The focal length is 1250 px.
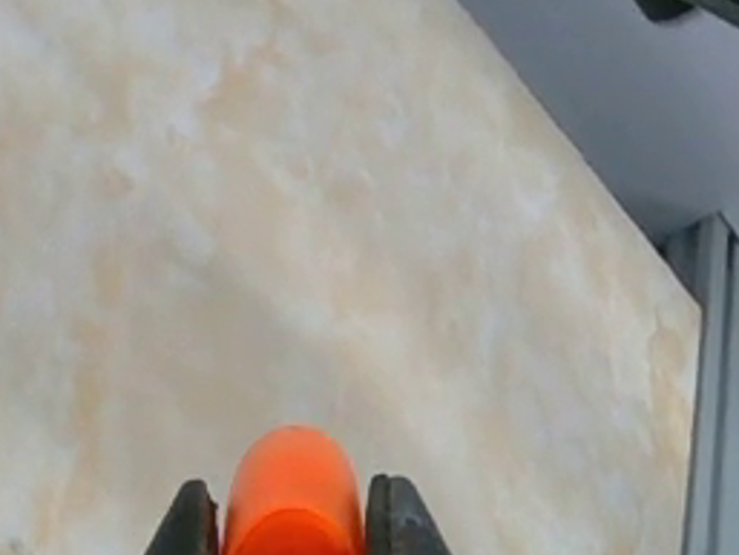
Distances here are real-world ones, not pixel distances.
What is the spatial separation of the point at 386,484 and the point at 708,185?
0.517 meters

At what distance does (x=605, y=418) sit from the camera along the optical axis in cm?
47.7

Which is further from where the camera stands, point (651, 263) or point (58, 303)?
point (651, 263)

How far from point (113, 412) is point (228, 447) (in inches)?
1.45

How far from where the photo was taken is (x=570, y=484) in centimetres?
43.9

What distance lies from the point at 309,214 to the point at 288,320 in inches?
1.59

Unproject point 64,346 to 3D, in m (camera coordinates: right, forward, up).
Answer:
(-0.072, 0.288, -0.016)

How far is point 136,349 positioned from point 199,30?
112 millimetres

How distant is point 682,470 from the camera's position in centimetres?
51.1

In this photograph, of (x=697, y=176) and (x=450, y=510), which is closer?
(x=450, y=510)

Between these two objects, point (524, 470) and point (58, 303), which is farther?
point (524, 470)

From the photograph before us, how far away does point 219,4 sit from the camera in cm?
38.2

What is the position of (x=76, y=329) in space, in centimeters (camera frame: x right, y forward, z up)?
(-7.0, 29.2, -1.2)

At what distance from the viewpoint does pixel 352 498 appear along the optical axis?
0.131m

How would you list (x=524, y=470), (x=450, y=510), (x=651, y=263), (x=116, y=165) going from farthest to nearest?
1. (x=651, y=263)
2. (x=524, y=470)
3. (x=450, y=510)
4. (x=116, y=165)

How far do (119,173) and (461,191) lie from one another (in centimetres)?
16.3

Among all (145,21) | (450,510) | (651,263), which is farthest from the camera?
(651,263)

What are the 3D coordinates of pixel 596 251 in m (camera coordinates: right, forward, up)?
(0.093, 0.522, 0.010)

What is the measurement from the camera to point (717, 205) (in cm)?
63.1

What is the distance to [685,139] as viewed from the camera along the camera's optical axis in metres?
0.608

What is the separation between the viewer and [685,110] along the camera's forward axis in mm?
598

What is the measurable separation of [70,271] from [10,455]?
0.170ft

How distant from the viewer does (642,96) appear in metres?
0.598
